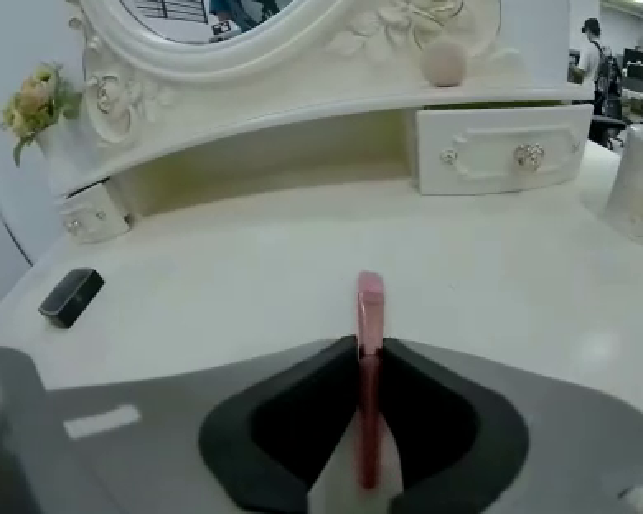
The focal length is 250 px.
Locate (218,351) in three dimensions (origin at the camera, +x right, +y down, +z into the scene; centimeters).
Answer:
(-6.1, 5.6, 14.4)

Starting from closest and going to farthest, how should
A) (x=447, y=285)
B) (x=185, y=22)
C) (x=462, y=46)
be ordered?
(x=447, y=285), (x=462, y=46), (x=185, y=22)

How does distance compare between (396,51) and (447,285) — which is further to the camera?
(396,51)

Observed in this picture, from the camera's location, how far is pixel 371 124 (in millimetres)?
283

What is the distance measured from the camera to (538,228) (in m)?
0.139

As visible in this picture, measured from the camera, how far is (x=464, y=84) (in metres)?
0.150

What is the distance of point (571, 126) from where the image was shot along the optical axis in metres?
0.126

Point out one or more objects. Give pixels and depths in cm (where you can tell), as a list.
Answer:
- slim pink makeup stick [366,302]
- beige egg-shaped sponge [444,61]: 14.8 cm
- black case [70,295]

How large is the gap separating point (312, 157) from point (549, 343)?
32.8 cm

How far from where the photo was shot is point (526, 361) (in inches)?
3.49

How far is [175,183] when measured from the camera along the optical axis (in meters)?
0.394

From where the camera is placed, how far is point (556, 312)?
9.7 centimetres

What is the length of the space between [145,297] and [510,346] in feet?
0.853

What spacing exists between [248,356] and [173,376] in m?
0.054

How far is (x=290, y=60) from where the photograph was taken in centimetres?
25.3

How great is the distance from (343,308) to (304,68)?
0.287m

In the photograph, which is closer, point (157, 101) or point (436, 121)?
point (436, 121)

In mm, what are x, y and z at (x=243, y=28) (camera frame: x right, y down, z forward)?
(-119, -293, 250)
